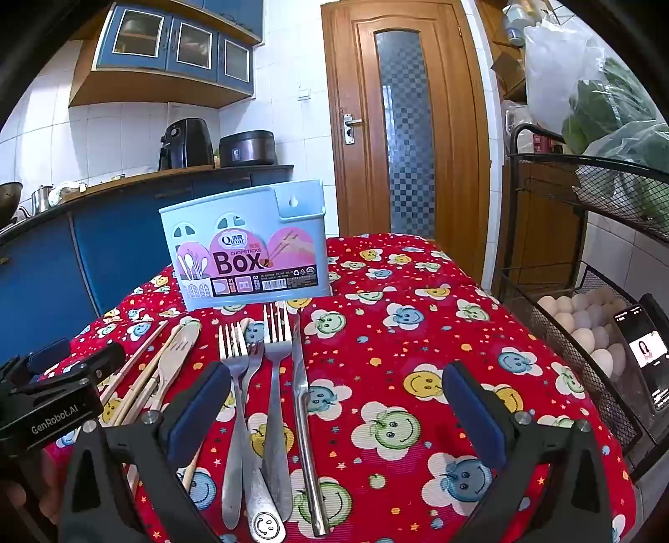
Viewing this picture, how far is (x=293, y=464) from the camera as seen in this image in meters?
0.116

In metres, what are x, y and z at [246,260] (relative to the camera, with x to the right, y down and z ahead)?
(-0.094, -0.031, 0.258)

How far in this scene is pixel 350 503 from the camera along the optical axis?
0.299ft

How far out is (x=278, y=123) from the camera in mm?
1290

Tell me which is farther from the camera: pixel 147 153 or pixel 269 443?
pixel 147 153

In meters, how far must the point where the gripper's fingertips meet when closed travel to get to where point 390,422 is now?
0.052

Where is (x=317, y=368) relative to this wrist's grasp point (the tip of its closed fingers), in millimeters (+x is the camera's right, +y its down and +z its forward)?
(-15, 23, 61)

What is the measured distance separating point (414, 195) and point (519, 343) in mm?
1271

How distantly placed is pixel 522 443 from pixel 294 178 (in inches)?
62.32

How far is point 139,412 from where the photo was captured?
137 mm

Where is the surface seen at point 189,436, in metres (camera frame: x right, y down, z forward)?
(-0.048, 0.048, 0.064)

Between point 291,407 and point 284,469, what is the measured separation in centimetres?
4.7

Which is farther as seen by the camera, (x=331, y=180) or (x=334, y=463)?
(x=331, y=180)

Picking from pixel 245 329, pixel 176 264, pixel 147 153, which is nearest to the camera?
pixel 245 329

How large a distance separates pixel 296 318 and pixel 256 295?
6.4 centimetres

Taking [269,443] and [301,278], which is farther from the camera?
[301,278]

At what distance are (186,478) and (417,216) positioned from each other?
1.439 metres

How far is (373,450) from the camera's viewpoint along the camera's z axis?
0.119m

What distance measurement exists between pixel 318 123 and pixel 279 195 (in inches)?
50.04

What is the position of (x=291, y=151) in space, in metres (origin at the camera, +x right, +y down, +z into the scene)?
(-0.262, -0.830, 1.358)

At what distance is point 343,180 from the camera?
133.5 centimetres

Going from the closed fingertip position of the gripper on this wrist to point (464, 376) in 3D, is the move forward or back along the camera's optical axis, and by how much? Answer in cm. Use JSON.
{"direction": "back", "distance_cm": 4.1}

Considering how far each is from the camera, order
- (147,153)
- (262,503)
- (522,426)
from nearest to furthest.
(522,426)
(262,503)
(147,153)

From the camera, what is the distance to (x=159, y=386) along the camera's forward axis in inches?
6.21

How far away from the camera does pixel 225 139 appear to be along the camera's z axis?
1.096 meters

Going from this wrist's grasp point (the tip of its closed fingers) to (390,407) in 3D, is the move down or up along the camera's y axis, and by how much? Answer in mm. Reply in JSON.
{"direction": "down", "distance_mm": 36}

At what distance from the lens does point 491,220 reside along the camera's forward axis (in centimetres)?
119.6
